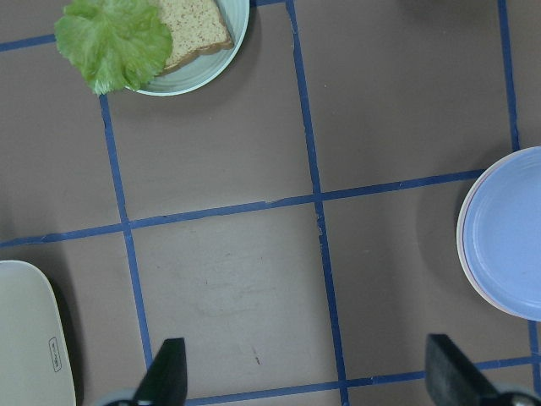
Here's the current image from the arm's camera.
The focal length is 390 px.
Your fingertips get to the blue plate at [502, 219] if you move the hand 10 inches to the right, 0 inches up and 12 inches forward.
